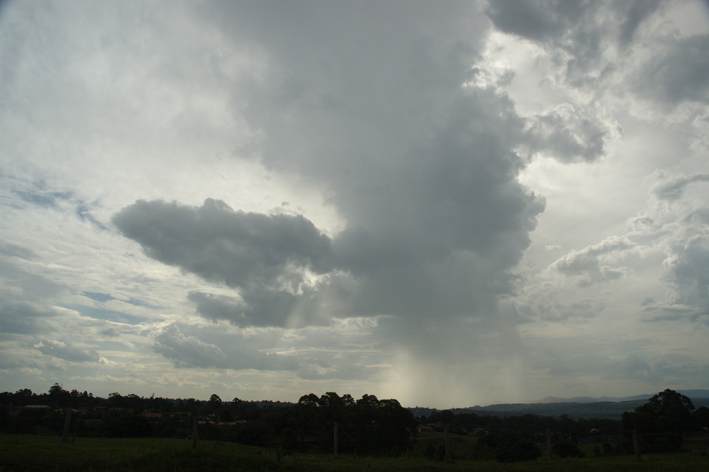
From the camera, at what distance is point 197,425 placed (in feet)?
54.1

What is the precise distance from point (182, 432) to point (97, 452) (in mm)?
16473

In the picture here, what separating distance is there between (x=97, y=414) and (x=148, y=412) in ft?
54.8

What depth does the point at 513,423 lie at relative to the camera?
183 feet

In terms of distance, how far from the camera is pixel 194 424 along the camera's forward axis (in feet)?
54.3

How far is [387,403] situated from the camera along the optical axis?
41750 millimetres

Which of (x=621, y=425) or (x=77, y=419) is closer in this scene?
(x=77, y=419)

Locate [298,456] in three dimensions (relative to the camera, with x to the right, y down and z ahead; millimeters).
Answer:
(-2721, 10726, 19109)

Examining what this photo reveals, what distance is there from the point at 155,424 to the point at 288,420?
1094 cm

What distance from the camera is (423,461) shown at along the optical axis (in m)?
18.4

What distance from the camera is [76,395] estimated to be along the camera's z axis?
234 ft

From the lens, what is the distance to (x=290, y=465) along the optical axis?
1517 cm

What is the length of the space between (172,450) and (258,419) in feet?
84.6

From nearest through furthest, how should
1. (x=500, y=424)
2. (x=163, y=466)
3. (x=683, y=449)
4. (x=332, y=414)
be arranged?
(x=163, y=466), (x=683, y=449), (x=332, y=414), (x=500, y=424)

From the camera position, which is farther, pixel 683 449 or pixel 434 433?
pixel 434 433

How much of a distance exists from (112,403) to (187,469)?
63.0 m

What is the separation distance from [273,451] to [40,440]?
12.1 meters

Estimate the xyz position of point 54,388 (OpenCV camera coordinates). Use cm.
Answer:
(-5325, 2707, 6950)

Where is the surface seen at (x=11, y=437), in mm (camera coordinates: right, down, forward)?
(-18069, 10598, 20656)

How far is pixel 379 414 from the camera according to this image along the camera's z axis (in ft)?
136

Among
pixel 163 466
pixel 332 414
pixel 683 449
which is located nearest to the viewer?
pixel 163 466

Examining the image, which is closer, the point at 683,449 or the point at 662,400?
the point at 683,449

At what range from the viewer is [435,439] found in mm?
34719
